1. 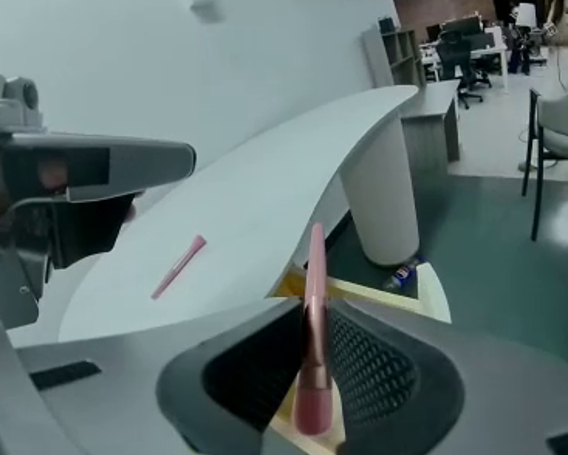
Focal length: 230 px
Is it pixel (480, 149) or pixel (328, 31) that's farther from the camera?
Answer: pixel (480, 149)
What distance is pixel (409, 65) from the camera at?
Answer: 1425 mm
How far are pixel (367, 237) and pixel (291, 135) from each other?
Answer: 576 mm
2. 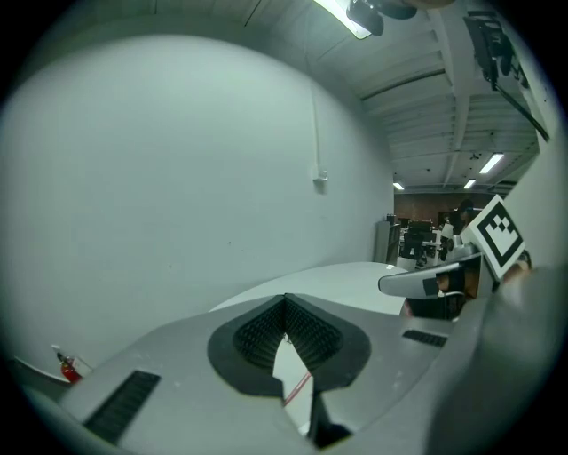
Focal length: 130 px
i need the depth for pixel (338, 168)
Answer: 896 mm
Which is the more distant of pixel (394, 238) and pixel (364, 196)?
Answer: pixel (394, 238)
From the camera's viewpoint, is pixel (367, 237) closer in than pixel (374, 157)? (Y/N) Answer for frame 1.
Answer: N
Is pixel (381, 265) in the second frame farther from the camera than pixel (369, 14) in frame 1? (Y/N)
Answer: N
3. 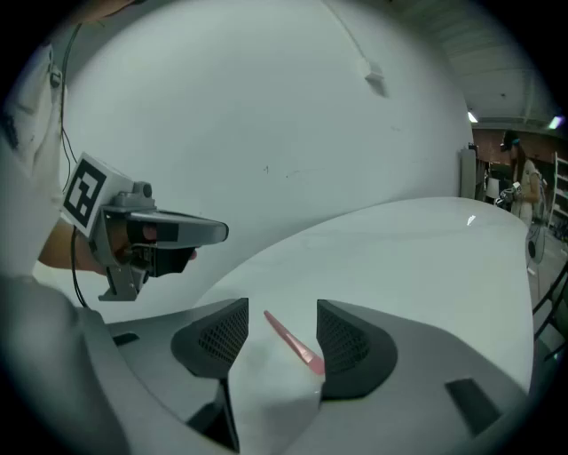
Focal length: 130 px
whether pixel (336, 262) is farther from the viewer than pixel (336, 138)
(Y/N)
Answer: N
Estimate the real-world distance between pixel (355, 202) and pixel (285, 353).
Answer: 514 mm
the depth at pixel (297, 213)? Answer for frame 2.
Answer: 720 mm
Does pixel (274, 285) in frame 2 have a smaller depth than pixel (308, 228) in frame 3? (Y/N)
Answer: N
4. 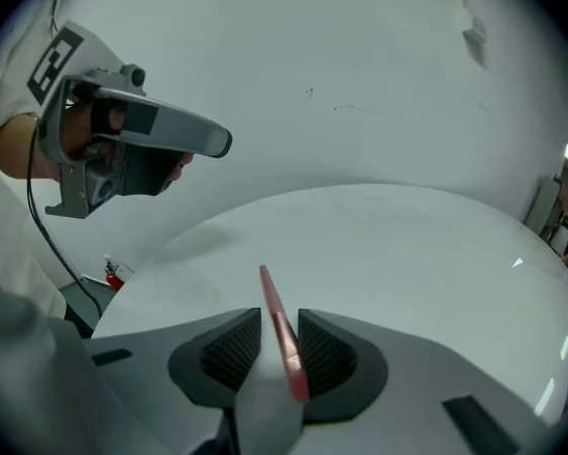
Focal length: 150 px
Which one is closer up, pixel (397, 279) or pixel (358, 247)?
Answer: pixel (397, 279)
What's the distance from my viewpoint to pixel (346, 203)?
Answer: 288 mm
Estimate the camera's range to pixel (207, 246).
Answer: 204 mm
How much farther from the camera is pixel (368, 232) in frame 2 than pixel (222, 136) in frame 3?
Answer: 919 mm
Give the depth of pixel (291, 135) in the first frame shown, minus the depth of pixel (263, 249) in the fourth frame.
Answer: 484 mm
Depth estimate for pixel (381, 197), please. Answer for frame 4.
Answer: 310 mm
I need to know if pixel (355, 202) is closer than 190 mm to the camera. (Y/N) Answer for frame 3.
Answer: N
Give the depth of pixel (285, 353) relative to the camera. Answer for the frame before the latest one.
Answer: 132 mm
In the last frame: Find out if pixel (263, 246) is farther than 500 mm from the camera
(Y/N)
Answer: N
